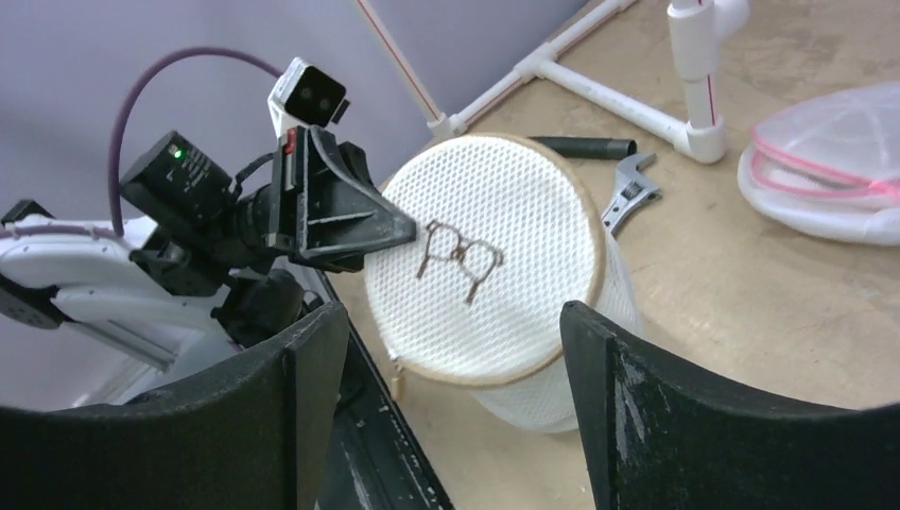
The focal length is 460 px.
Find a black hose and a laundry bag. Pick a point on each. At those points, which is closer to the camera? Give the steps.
Black hose: at (576, 148), depth ~ 56.8 cm
Laundry bag: at (514, 250), depth ~ 26.4 cm
Comparison: 26.4 < 56.8
Closer to the camera: laundry bag
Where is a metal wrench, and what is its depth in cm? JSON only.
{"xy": [636, 190], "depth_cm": 49.0}
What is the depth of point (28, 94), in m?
0.552
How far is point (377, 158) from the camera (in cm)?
81.8
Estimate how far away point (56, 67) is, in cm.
55.6
